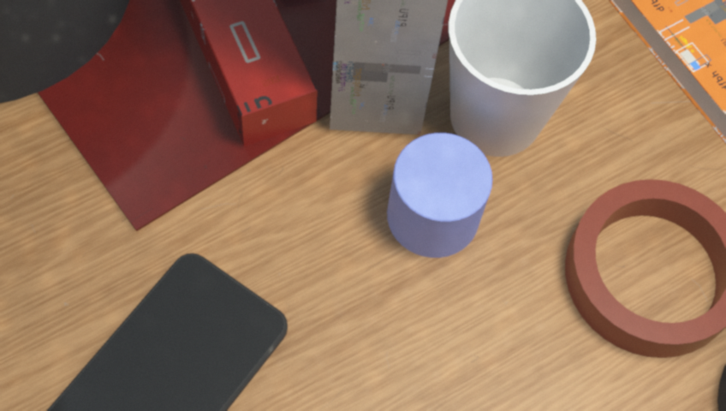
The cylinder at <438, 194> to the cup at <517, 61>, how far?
12.2 centimeters
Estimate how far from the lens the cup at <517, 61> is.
71.5 centimeters
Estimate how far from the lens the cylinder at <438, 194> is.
64.2 centimeters
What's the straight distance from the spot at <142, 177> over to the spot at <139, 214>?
2.4 centimeters
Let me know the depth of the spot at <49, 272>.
66.5 centimeters
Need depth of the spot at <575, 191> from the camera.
70.6 centimeters
